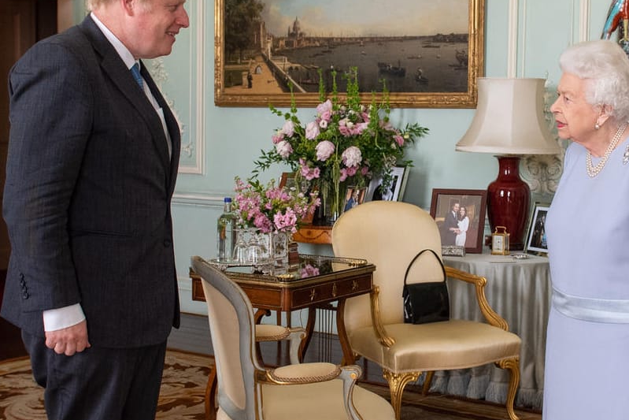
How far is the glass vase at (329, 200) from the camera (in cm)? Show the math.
Edges: (334, 180), (325, 226)
Actual size: about 27.8 cm
Size in the image = sqrt((334 - 325)^2 + (226 - 180)^2) = 47 px
Focal length: about 960 px
Distance = focal length * actual size / size in the image = 960 * 27.8 / 47 = 567.8 cm
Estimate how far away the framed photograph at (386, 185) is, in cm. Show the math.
Edges: (370, 199), (407, 166)
Actual size: about 30.5 cm
Size in the image = sqrt((407 - 370)^2 + (199 - 166)^2) = 50 px
Distance = focal length * actual size / size in the image = 960 * 30.5 / 50 = 585.6 cm
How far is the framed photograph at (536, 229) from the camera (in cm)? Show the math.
Edges: (538, 204), (536, 254)
Actual size: about 27.8 cm
Size in the image = sqrt((538 - 536)^2 + (254 - 204)^2) = 50 px
Distance = focal length * actual size / size in the image = 960 * 27.8 / 50 = 533.8 cm
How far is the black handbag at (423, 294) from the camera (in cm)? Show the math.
Edges: (424, 249), (428, 323)
Actual size: about 34.8 cm
Size in the image = sqrt((428 - 424)^2 + (323 - 249)^2) = 74 px
Distance = focal length * actual size / size in the image = 960 * 34.8 / 74 = 451.5 cm
